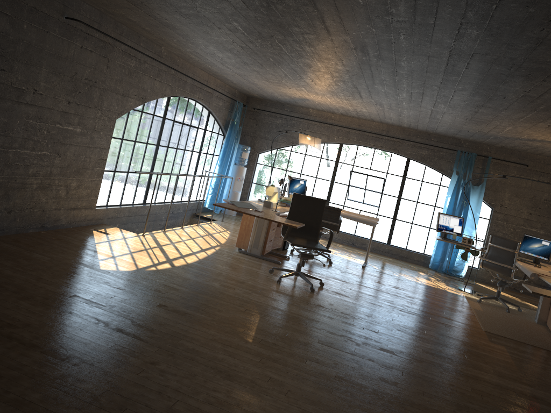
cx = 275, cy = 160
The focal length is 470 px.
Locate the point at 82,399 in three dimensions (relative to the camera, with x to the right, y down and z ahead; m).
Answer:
(-0.95, 1.18, 2.34)

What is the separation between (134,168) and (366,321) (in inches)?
1182

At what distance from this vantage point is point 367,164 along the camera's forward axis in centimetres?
2300

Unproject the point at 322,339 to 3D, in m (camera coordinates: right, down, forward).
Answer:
(0.38, 1.48, 3.92)

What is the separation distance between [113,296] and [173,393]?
1.42 m

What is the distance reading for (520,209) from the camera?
8.66m

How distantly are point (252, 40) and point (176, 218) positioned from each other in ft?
14.0

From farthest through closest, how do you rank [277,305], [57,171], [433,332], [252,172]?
1. [252,172]
2. [57,171]
3. [433,332]
4. [277,305]

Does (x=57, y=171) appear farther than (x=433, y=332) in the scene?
Yes

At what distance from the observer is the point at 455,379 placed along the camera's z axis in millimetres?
3743

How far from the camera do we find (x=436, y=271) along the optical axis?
8774 millimetres

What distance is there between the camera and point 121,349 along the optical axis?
2.95 m

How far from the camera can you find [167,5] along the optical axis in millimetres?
4373

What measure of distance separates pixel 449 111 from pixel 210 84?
160 inches

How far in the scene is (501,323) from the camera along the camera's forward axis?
5.93 meters

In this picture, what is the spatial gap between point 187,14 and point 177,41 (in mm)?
1466

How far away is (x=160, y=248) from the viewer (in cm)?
567

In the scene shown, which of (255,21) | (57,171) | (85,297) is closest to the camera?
(85,297)

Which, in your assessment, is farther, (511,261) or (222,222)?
(222,222)

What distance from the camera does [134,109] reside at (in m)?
6.45

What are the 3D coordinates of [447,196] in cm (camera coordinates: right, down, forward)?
(321, 68, 888)

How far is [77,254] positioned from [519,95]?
15.1 ft
